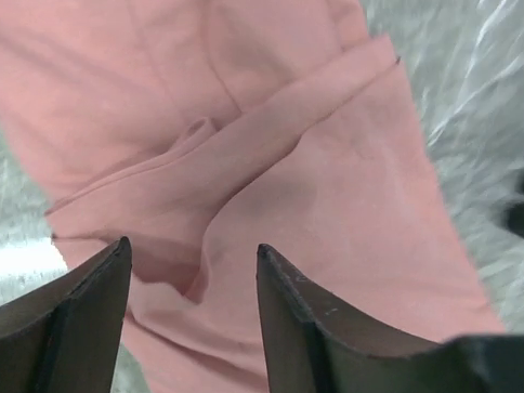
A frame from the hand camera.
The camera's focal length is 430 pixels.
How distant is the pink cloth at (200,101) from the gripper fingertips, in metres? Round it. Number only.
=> 0.11
